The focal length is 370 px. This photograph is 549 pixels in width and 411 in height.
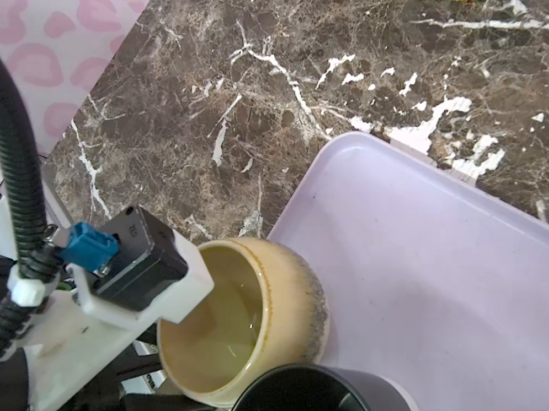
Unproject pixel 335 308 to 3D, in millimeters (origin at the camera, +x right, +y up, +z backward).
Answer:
(48, -74, -276)

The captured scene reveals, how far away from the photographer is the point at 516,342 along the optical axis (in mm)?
198

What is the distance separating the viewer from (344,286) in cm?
27.8

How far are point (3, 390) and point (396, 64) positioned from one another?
1.046 feet

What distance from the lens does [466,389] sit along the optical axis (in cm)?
20.8

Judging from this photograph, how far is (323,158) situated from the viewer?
31.4 centimetres

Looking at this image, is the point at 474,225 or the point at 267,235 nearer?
the point at 474,225

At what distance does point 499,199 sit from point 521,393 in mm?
116

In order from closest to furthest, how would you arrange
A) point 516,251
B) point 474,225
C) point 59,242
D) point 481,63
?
1. point 59,242
2. point 516,251
3. point 474,225
4. point 481,63

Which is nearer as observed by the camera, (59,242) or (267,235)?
(59,242)

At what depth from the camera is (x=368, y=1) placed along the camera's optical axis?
0.352 m

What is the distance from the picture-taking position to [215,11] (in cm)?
48.9

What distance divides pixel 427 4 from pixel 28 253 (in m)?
0.327

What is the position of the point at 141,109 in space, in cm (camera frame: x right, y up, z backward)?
(-15.8, 11.1, -51.5)

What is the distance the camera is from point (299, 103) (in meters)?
0.364

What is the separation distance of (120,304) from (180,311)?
0.026m

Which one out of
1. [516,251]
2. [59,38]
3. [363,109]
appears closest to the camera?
[516,251]

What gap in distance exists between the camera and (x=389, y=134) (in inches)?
11.68

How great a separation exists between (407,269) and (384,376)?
7.0 cm

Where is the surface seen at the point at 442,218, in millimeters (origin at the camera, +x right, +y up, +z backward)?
(120, -9, -247)

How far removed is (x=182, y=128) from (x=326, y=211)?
22.4 centimetres

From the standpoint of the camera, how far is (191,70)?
18.88 inches

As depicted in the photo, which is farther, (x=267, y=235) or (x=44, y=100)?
(x=44, y=100)
